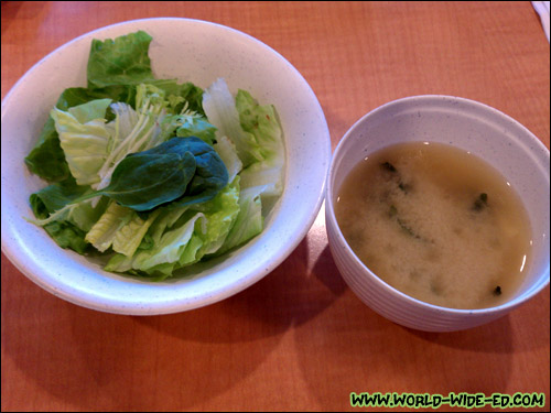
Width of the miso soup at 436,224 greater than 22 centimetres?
No
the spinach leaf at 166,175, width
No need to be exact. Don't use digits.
Three centimetres
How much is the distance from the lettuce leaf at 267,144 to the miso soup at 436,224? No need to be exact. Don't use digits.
Nine centimetres
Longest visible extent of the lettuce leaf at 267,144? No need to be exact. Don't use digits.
Five centimetres
